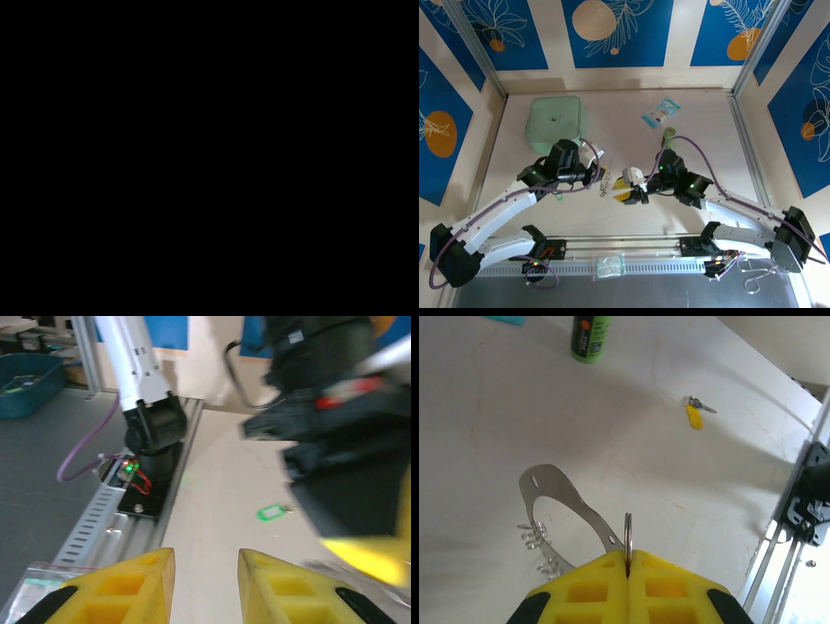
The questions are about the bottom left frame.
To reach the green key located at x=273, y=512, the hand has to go right.
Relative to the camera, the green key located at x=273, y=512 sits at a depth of 40.9 cm.
